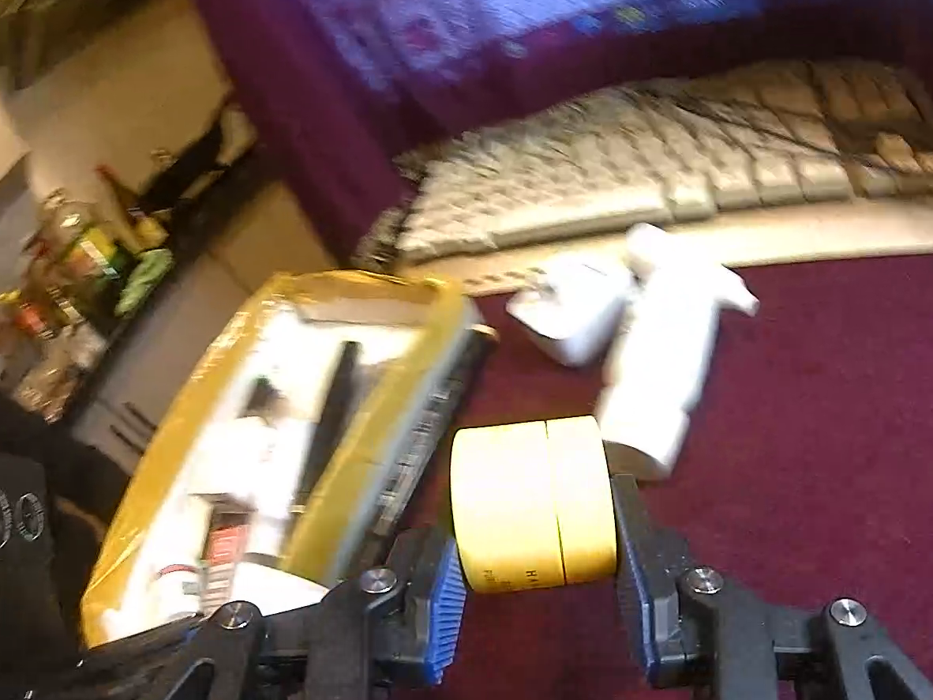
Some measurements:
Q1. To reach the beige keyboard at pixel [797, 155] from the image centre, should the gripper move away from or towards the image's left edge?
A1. Away from.

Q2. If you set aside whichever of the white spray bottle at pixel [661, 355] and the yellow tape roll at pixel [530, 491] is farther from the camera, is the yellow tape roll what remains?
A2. Yes.

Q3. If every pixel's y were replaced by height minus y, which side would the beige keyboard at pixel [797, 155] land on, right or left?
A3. Right.

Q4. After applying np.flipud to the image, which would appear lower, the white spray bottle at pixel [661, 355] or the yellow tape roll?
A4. The white spray bottle.

